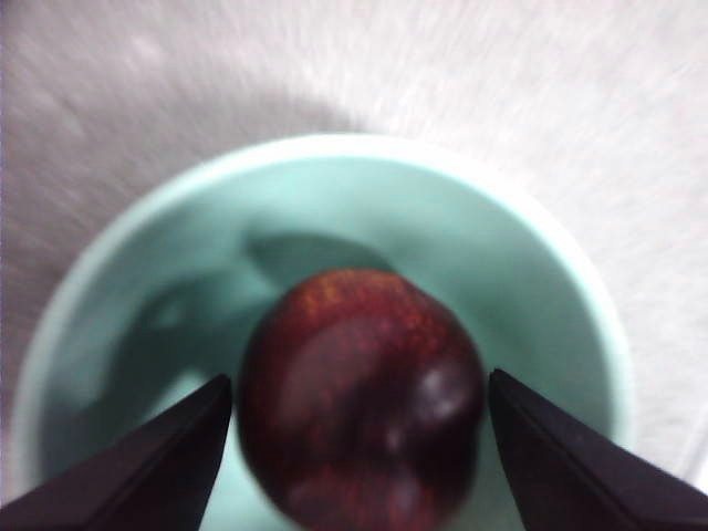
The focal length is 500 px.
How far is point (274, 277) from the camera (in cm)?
14.5
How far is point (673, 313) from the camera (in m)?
0.170
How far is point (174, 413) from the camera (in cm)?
10.0
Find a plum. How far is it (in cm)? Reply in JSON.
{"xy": [360, 399], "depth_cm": 9.6}
